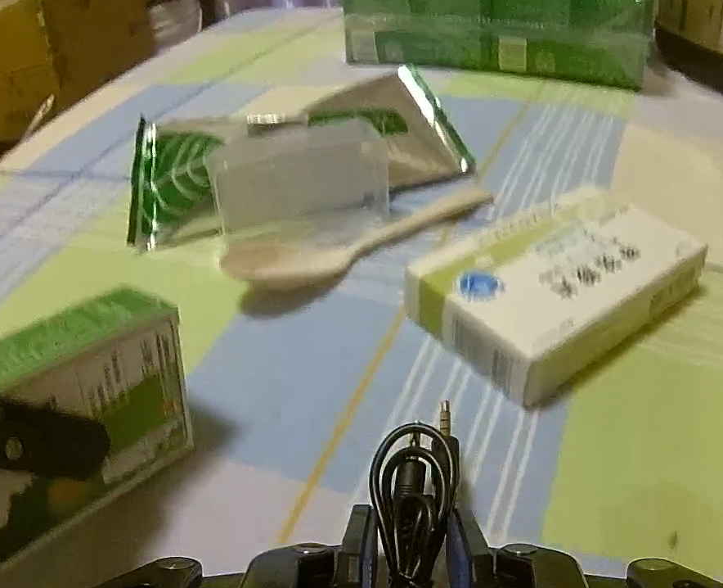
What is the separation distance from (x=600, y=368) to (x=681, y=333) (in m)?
0.046

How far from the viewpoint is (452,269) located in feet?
0.784

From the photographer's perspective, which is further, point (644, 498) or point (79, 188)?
point (79, 188)

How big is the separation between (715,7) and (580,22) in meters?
0.146

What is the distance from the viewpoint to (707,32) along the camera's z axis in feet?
1.496

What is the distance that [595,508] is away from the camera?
0.174 m

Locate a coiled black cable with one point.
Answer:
(412,506)

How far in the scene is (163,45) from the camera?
4.621ft

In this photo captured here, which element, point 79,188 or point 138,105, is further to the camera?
point 138,105

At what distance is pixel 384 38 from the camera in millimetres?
504

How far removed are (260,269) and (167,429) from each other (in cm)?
11.0

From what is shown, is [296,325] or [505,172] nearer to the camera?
[296,325]

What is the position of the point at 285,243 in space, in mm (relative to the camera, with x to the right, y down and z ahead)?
(-38, -26, 309)

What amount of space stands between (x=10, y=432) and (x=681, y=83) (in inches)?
21.82

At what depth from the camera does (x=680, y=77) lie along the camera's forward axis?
493mm

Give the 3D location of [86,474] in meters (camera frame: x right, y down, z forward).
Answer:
(-0.078, 0.048, 0.155)

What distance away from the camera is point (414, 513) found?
13.8cm

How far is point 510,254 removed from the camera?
24.4cm
